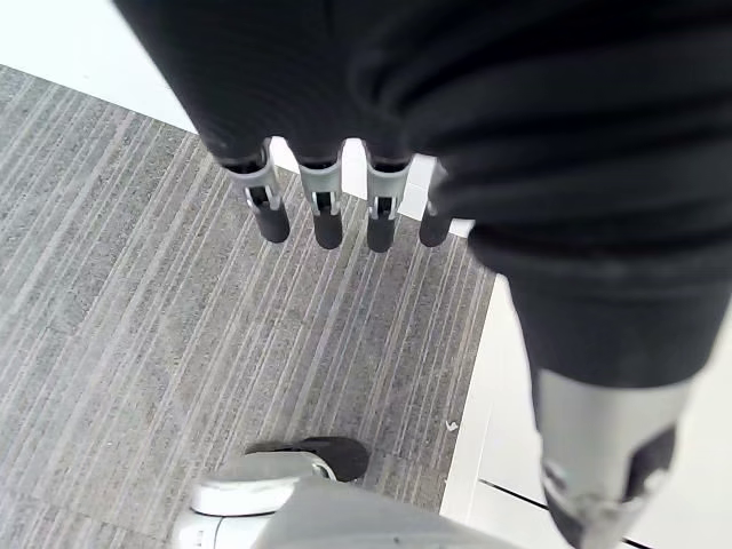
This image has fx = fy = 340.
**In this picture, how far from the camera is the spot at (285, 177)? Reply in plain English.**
The spot at (285, 177) is at a depth of 67.5 cm.

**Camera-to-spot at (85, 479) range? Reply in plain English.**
From the viewpoint of this photo, the spot at (85, 479) is 51.0 cm away.

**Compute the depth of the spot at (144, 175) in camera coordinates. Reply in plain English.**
The spot at (144, 175) appears at a camera distance of 63.1 cm.

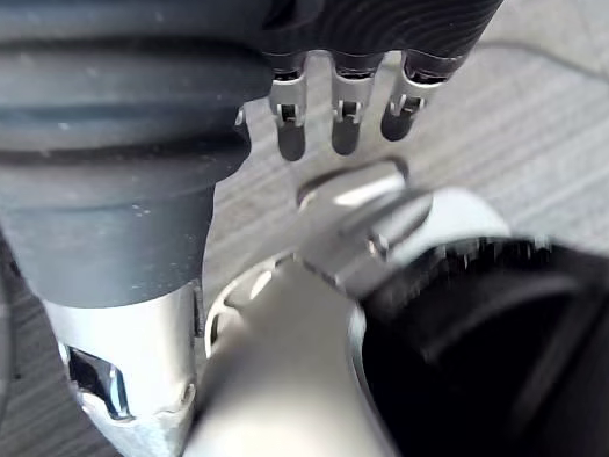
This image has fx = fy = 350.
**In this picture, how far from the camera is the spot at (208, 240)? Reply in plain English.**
The spot at (208, 240) is at a depth of 64.1 cm.

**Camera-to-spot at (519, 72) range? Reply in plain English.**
From the viewpoint of this photo, the spot at (519, 72) is 59.2 cm away.

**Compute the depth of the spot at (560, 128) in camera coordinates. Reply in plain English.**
The spot at (560, 128) appears at a camera distance of 60.3 cm.

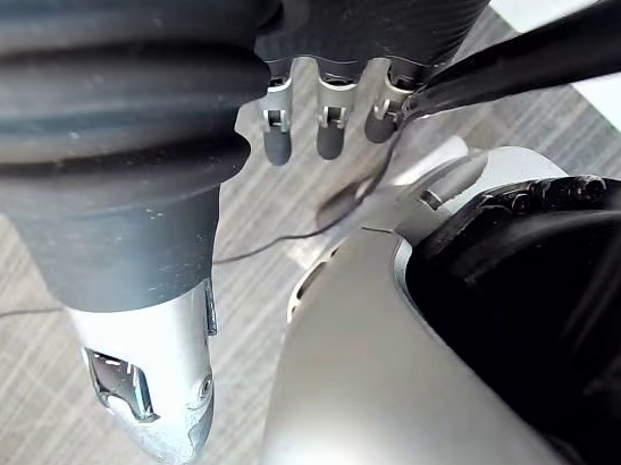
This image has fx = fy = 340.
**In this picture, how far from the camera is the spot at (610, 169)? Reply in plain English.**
The spot at (610, 169) is at a depth of 65.6 cm.

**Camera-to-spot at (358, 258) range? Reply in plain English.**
From the viewpoint of this photo, the spot at (358, 258) is 9.9 cm away.

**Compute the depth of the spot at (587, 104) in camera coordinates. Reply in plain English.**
The spot at (587, 104) appears at a camera distance of 63.6 cm.

